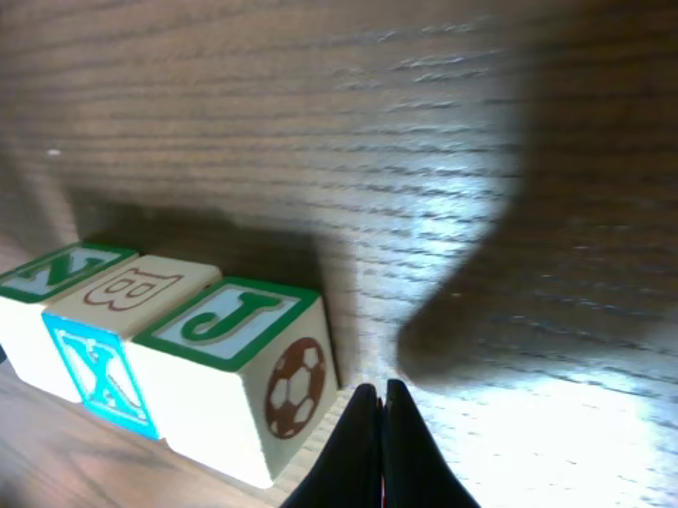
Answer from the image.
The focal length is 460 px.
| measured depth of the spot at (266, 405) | 9.1 cm |
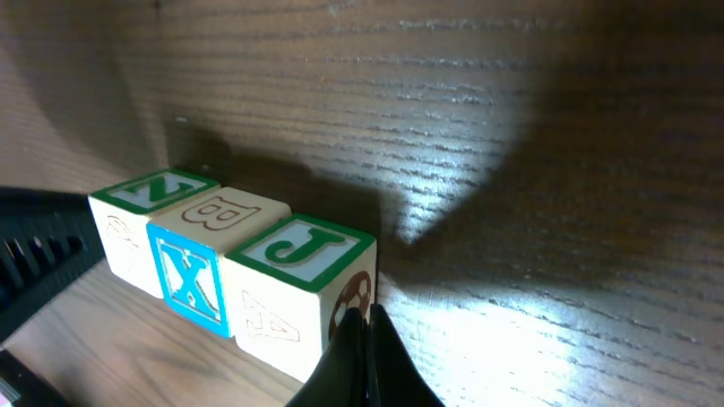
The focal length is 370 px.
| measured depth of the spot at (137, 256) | 11.3 cm |
